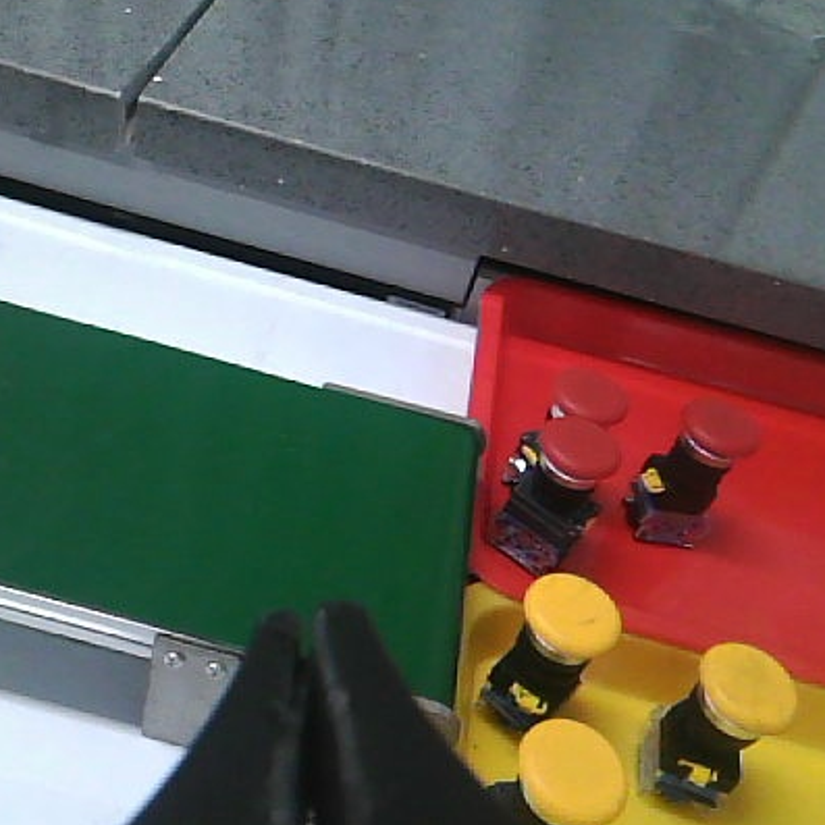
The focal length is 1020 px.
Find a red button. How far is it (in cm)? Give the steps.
Location: (715, 424)
Opposite edges: (684, 429), (759, 429)
Size in pixels = 759 - 684 = 75 px
Actual size ~ 3.7 cm
Depth = focal length * actual size / size in pixels = 1020 * 3.7 / 75 = 50.3 cm
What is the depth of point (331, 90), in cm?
64.1
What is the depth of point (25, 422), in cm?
42.5
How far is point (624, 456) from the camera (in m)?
0.580
